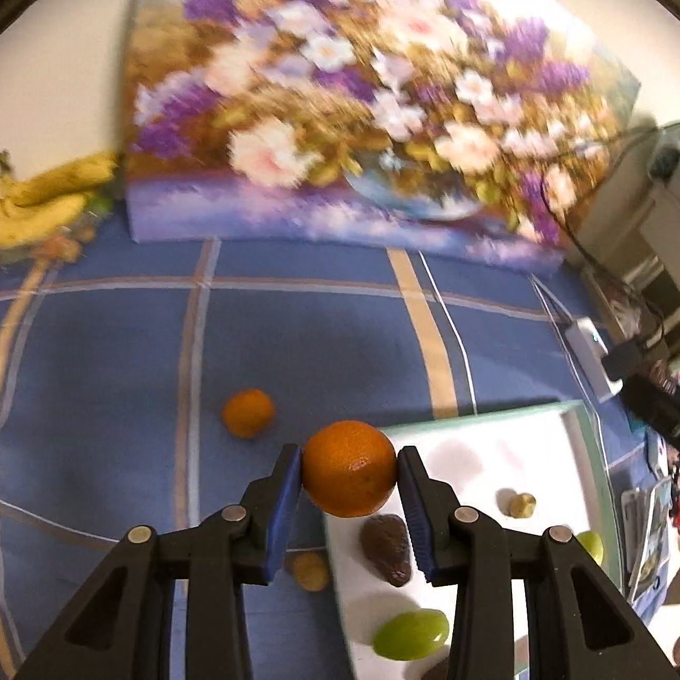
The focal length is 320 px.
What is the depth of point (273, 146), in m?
0.240
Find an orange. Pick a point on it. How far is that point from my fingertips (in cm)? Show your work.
Where the fingertips would meet: at (344, 451), depth ~ 13.1 cm
Orange: at (349, 469), depth ~ 11.2 cm
Ahead = object depth - fingertip depth = 11.2 - 13.1 = -1.9 cm
Right of the fingertips ~ 0.2 cm
Down from the fingertips ~ 0.2 cm
Total distance = sqrt(ahead**2 + right**2 + down**2) = sqrt((-1.9)**2 + 0.2**2 + 0.2**2) = 1.9 cm
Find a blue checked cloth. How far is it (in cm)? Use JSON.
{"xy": [79, 366], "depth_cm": 20.1}
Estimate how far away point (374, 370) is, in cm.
26.5
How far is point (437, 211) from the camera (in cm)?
32.1
